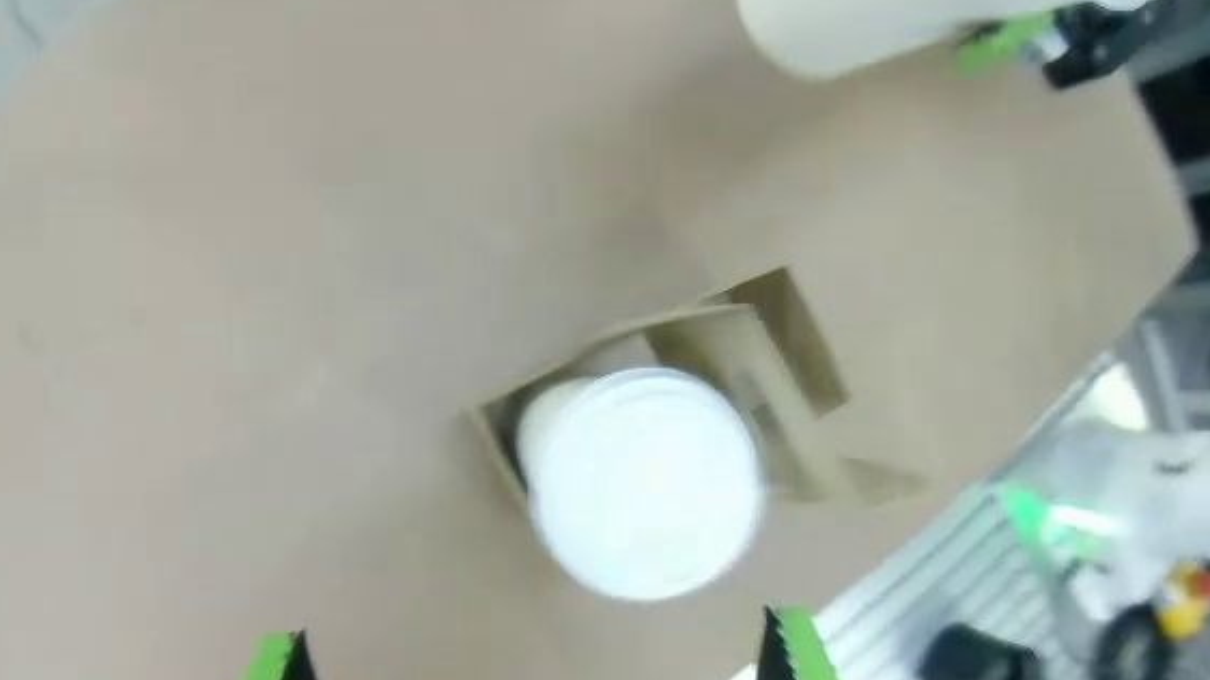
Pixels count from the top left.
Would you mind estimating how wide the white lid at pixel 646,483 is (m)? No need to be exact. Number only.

0.09

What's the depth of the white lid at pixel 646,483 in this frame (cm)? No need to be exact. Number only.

29

